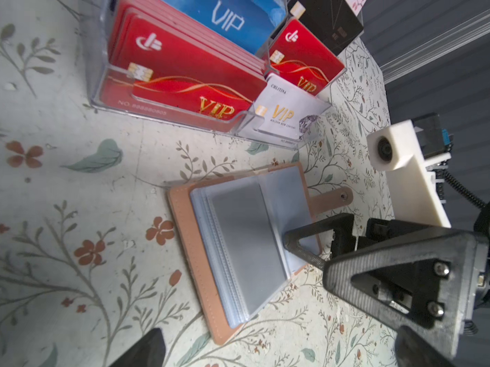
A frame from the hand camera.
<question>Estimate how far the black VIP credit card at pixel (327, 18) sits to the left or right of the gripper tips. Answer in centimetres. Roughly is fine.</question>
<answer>Right by 4 centimetres</answer>
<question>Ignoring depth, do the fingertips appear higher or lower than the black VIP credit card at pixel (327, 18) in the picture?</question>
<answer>Lower</answer>
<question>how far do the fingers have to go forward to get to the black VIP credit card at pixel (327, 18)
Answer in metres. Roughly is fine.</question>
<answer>Around 0.18 metres</answer>
